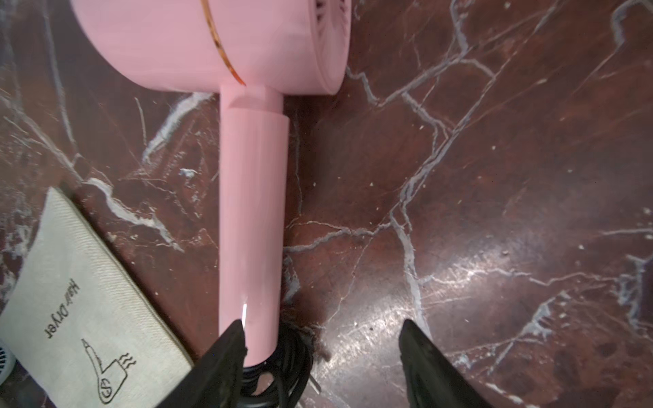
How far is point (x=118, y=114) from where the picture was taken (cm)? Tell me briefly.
Point (x=118, y=114) sits about 18.4 cm away.

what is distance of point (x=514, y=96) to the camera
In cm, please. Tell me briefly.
Around 11.0 cm.

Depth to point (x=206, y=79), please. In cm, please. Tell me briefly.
Estimated at 10.8 cm.

